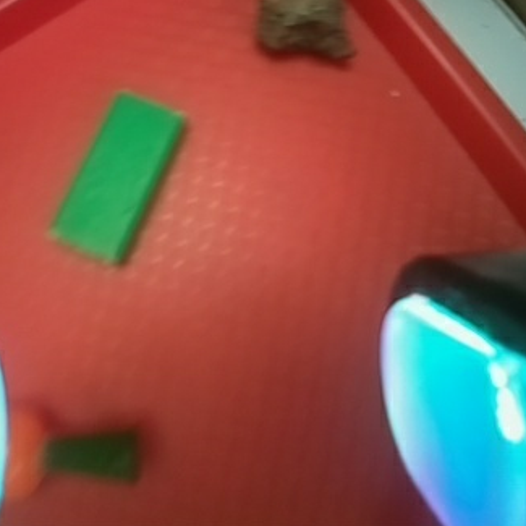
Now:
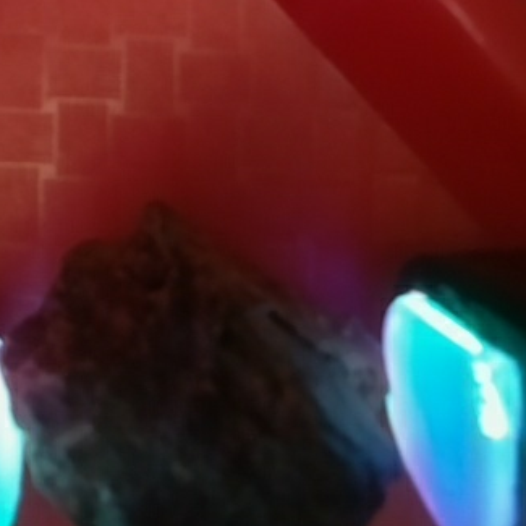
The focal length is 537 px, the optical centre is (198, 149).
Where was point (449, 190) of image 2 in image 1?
[395, 65]
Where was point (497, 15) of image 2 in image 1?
[400, 0]
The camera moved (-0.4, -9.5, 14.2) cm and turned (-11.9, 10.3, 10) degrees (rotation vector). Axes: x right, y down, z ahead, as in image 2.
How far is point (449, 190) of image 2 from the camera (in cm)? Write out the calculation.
In image 1: (395, 65)
Lens distortion: small
Corrected for the turn = (395, 65) rotated by (11.9, -10.3, -10) degrees = (273, -74)
Shift in y = -74 − 190 = -264 px
Pixels from centre = -74 − 149 = -223 px
Depth = (focal length × move down − pixels from centre × move ahead) / shift = (537 × (-9.5) − (-223) × 14.2) / (-264) = (-5101.5 − (-3166.6)) / (-264) = -1934.9 / (-264) = 7.3 cm
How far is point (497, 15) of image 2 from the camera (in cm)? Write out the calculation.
In image 1: (400, 0)
Lens distortion: too large to triangulate
Depth ≈ 5.4 cm
